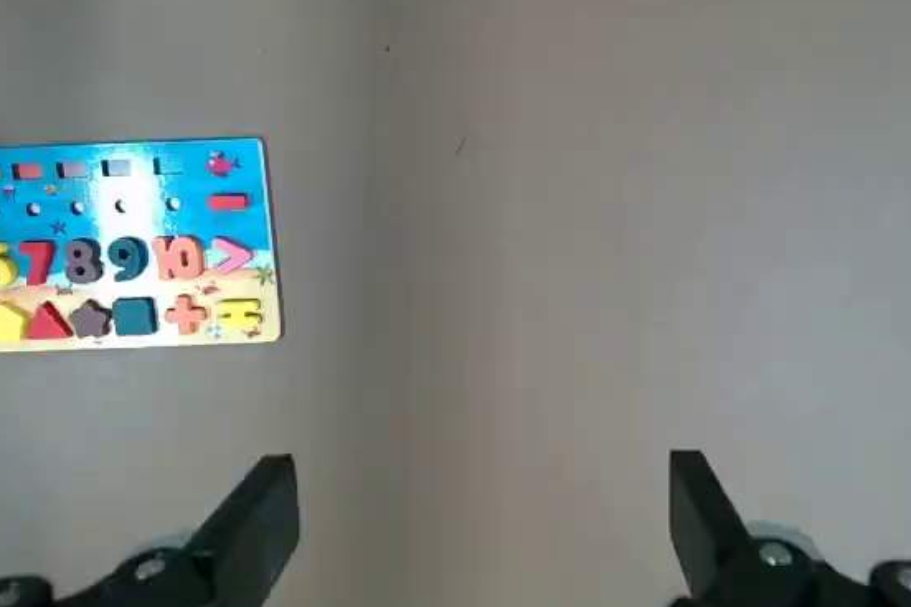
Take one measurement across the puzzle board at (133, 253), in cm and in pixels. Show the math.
Real size ≈ 17.9 cm
Edge pixels: (130, 142), (137, 345)
Size in the image = √((137 - 130)² + (345 - 142)²) = 203 px
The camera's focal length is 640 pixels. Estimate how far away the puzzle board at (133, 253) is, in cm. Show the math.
Depth = focal length · real size / size in the image = 640 · 17.9 / 203 = 56.4 cm
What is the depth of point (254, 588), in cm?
11.8
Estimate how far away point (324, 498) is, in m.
0.59
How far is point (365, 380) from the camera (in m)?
0.57
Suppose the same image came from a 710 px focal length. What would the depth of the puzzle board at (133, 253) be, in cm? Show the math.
Depth = focal length · real size / size in the image = 710 · 17.9 / 203 = 62.6 cm
